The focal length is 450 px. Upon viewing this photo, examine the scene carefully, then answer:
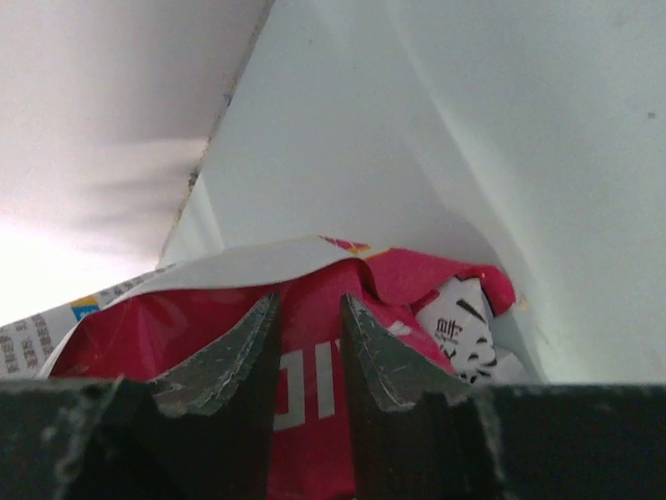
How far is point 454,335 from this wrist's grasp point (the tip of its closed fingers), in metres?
0.061

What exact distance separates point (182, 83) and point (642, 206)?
33.1cm

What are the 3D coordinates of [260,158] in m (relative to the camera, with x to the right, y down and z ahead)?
(-0.054, -0.068, 0.332)

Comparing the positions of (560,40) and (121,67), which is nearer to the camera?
(560,40)

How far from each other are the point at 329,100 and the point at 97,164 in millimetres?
263

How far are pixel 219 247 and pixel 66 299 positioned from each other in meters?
0.372

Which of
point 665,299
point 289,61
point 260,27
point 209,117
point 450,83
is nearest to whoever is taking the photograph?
point 665,299

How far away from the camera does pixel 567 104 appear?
0.153 metres

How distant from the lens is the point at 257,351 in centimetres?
9.4

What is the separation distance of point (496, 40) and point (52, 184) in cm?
40.3

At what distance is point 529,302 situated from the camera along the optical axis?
17.3 cm

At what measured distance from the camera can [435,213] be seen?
205 millimetres

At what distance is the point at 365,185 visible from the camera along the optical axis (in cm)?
24.0

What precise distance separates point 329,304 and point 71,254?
1.622ft

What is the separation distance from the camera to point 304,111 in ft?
0.909

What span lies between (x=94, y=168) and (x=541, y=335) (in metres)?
0.401

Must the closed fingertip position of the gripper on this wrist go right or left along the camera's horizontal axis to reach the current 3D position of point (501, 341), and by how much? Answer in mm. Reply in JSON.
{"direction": "right", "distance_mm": 76}

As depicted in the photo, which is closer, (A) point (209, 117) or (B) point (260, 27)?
(B) point (260, 27)

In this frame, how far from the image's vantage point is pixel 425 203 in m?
0.209

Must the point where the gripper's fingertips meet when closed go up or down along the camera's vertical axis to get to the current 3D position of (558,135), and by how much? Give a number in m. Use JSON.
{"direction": "up", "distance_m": 0.057}

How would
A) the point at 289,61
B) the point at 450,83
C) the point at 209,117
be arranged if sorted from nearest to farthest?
the point at 450,83
the point at 289,61
the point at 209,117

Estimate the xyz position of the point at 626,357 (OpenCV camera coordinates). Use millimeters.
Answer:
(95, 35, 149)

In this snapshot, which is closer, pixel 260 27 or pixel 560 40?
pixel 560 40

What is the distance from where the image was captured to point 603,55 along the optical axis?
0.468 feet

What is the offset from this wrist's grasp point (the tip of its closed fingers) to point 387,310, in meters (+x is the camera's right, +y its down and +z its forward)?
(0.028, 0.005, 0.017)

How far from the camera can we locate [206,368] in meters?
0.083

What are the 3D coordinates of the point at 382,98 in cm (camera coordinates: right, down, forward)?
(2.4, -7.5, 22.2)
